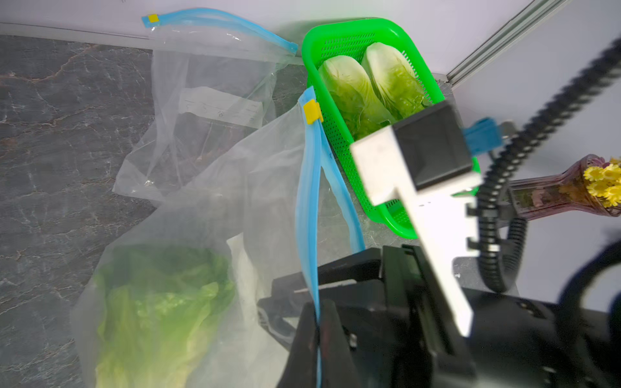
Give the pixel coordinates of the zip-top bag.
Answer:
(207, 207)

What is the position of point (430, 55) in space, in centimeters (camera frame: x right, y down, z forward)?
(31.9, -34.4, 59.1)

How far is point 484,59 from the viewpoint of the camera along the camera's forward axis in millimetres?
595

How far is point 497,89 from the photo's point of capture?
0.580 meters

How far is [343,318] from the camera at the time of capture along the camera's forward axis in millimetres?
104

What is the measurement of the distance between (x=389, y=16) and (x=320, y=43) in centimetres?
19.3

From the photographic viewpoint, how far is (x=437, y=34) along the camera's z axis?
526 mm

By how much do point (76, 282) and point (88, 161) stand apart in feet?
0.493

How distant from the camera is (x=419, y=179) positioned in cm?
9.5

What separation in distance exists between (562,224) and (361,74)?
20.95 inches

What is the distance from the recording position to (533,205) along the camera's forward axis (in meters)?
0.412

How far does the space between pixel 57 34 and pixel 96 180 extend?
226 millimetres

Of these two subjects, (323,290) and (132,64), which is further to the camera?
(132,64)

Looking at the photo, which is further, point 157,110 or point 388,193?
point 157,110

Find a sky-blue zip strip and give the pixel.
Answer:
(308, 188)

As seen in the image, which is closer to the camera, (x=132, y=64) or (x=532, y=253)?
(x=132, y=64)

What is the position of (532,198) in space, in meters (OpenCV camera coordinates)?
(0.413, 0.012, 0.411)

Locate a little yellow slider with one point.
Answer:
(312, 112)

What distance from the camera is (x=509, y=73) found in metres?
0.555

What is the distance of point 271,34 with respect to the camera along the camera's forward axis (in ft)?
1.424
